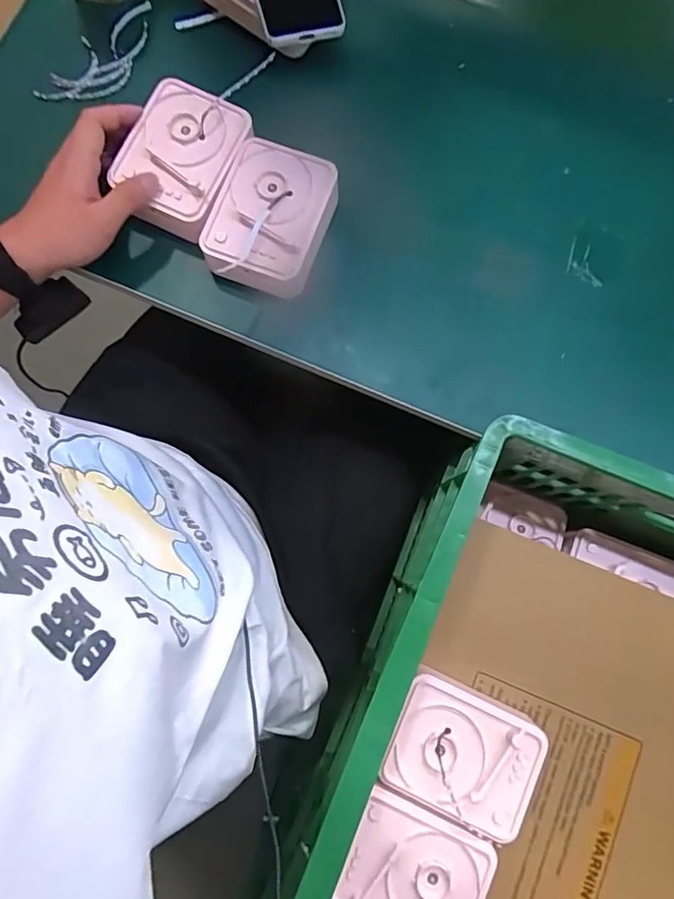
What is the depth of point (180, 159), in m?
0.47
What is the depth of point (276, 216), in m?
0.47
